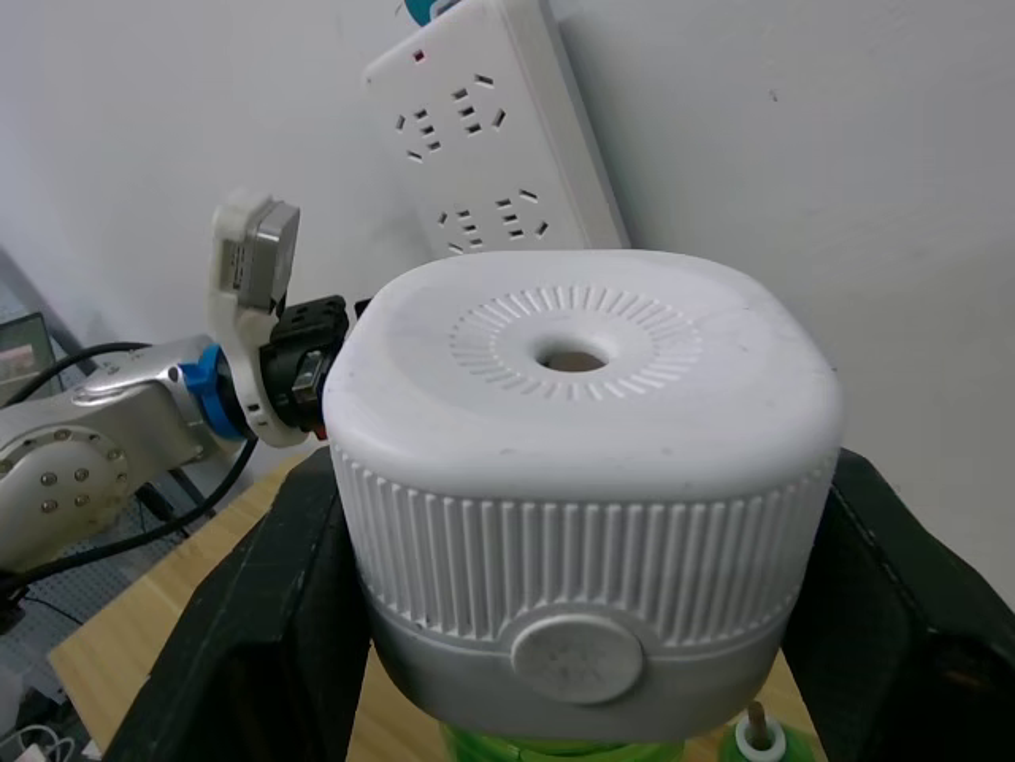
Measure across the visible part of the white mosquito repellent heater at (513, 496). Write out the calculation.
True size: about 5.0 cm
Edge pixels: (341, 496), (825, 496)
Apparent size = 825 - 341 = 484 px
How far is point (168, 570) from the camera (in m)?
0.613
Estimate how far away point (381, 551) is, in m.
0.064
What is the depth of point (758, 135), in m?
0.216
